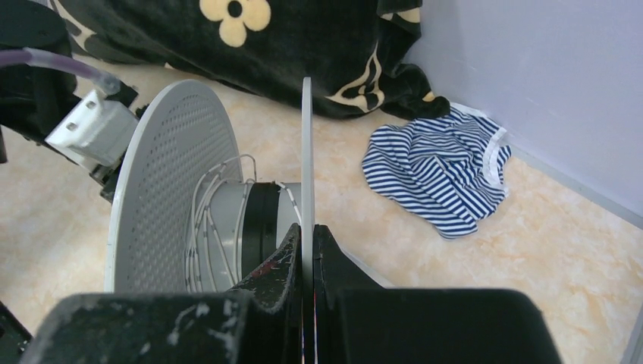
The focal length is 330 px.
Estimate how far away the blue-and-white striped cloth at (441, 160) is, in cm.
53.4
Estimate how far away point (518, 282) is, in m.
0.504
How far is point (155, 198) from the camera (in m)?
0.135
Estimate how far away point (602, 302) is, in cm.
49.2
